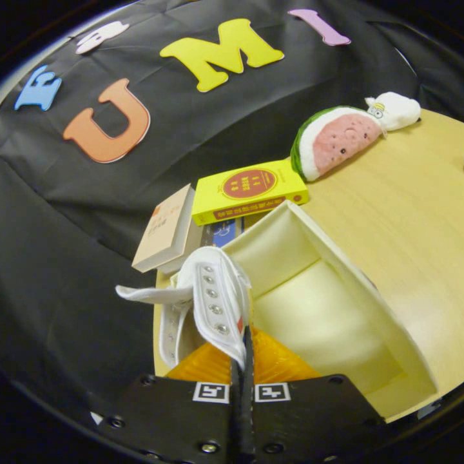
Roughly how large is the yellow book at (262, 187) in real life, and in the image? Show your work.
Actual span ~ 26.2 cm
Opposite edges: (193, 202), (301, 179)
Span in the image = sqrt((301 - 193)**2 + (202 - 179)**2) = 110 px
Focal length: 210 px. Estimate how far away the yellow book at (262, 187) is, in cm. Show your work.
Depth = focal length * actual span / span in the image = 210 * 26.2 / 110 = 50.0 cm
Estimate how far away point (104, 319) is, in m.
0.605
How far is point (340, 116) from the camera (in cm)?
39.0
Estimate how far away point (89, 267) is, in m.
0.653
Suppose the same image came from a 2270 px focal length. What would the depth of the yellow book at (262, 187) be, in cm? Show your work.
Depth = focal length * actual span / span in the image = 2270 * 26.2 / 110 = 540.7 cm
